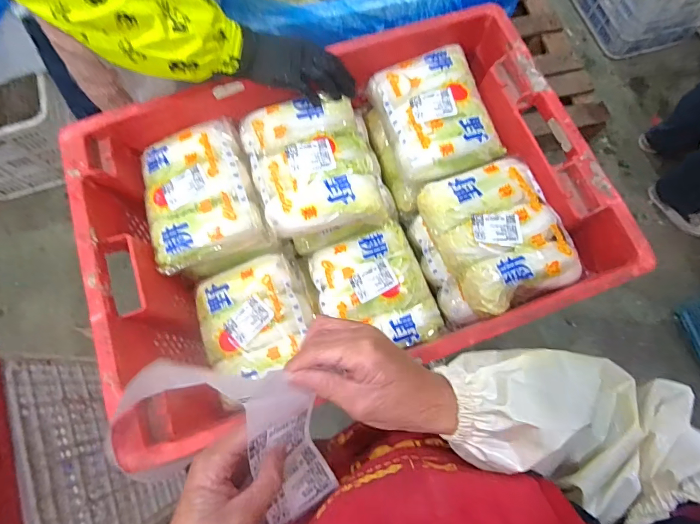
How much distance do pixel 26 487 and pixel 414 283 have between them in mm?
727

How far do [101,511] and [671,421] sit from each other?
3.176ft

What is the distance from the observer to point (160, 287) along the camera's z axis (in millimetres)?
506

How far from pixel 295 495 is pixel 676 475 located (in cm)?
27.1

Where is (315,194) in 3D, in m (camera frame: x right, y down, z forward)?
(-0.044, -0.087, 0.502)

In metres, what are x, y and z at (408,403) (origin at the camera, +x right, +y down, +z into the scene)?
(0.041, 0.098, 0.281)

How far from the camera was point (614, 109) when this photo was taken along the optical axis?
5.250ft

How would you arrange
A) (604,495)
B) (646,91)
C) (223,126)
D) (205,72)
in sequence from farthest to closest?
1. (646,91)
2. (223,126)
3. (205,72)
4. (604,495)

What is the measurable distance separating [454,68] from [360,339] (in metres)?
0.45

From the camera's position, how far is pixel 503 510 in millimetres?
244

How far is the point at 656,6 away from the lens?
142.2 cm

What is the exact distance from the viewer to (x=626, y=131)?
5.023ft

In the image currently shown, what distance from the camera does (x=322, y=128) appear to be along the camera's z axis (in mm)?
515

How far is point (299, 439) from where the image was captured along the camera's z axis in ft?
1.10

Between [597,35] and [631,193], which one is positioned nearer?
[631,193]

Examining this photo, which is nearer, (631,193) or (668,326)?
(668,326)

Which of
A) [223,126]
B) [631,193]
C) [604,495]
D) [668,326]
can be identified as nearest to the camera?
[604,495]

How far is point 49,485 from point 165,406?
51.3 cm

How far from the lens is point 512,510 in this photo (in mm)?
244

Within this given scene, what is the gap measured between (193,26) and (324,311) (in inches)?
14.85

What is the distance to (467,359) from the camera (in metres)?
0.34

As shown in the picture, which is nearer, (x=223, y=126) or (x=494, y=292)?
(x=494, y=292)

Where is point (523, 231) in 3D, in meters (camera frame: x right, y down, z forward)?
(0.213, -0.038, 0.478)
